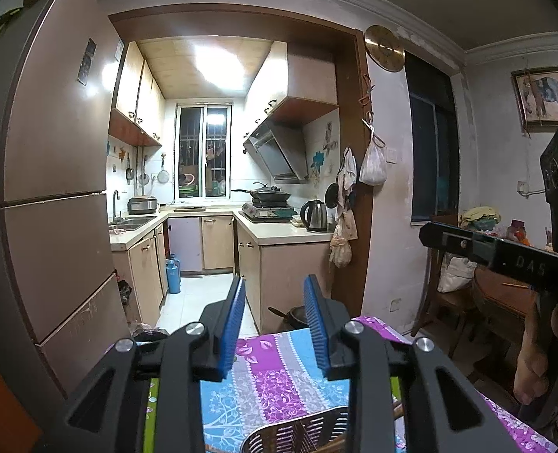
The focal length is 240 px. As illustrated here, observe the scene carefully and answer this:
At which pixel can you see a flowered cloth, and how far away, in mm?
(269, 380), 409 mm

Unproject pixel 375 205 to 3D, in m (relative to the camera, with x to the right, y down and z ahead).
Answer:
(0.539, -0.114, 1.249)

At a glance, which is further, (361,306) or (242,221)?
(242,221)

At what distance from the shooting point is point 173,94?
8.378 ft

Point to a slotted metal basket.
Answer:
[297, 433]

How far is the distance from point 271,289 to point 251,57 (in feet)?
6.579

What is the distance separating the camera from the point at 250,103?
8.042 feet

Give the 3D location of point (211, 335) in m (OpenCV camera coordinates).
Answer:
(-0.024, 0.039, 0.077)

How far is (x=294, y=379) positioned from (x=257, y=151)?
2.494m

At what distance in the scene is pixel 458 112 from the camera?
1.530 m

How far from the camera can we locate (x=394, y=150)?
1244 millimetres

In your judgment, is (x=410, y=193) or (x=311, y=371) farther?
(x=410, y=193)

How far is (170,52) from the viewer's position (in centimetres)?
151.9

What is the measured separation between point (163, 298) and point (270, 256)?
1.414 meters

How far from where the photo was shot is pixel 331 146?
1.588 meters

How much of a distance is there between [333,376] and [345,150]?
144.9 centimetres

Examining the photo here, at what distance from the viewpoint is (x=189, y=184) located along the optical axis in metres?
3.089

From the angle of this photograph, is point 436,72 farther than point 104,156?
Yes

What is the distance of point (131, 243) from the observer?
126.9cm
